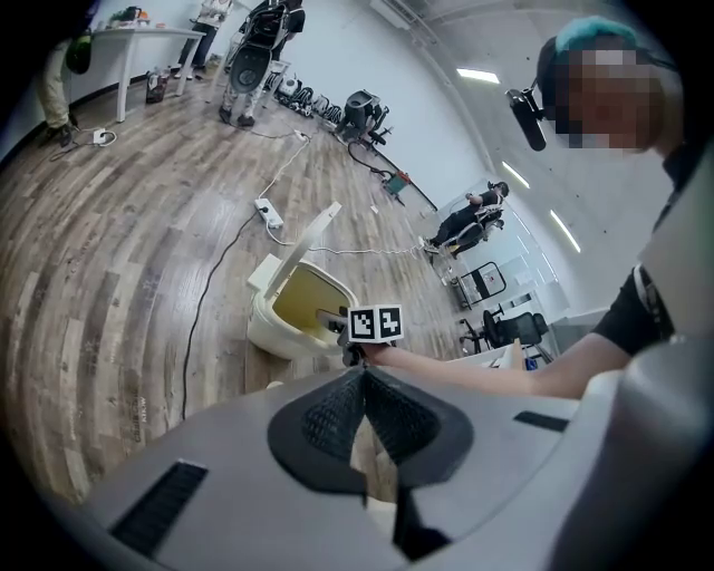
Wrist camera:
* **the bin distance from viewpoint:** 0.58 m.
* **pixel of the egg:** Not in view.
* **the power strip at (268, 213) range from camera:** 0.89 m.
